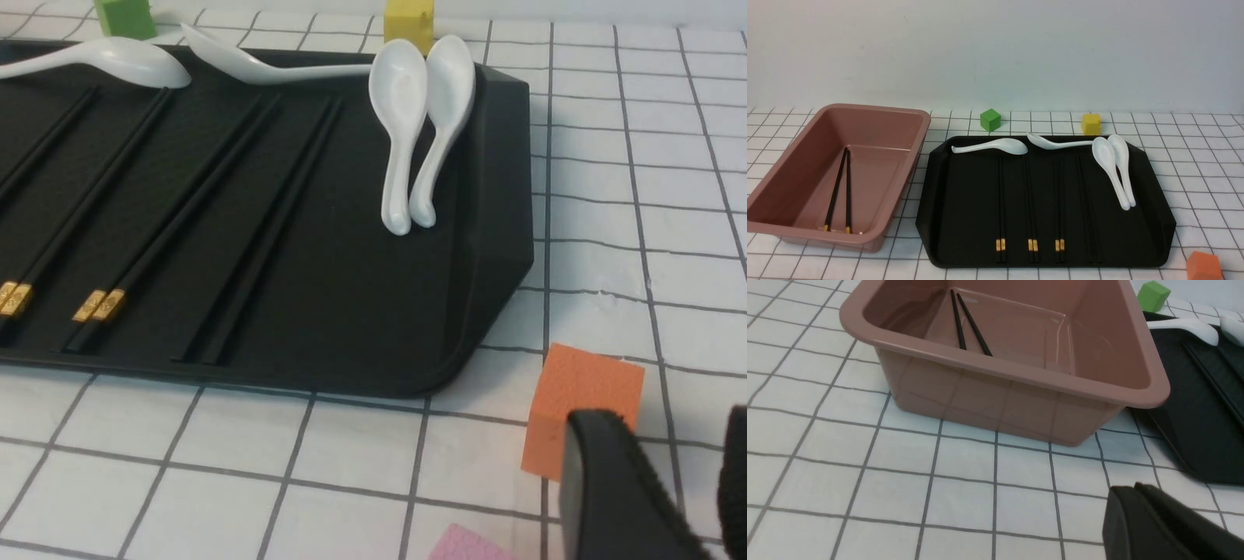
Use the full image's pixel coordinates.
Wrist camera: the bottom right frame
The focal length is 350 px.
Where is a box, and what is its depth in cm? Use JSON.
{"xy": [1003, 369], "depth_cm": 22.0}
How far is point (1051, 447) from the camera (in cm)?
30.5
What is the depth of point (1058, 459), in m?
0.298
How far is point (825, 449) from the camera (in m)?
0.256
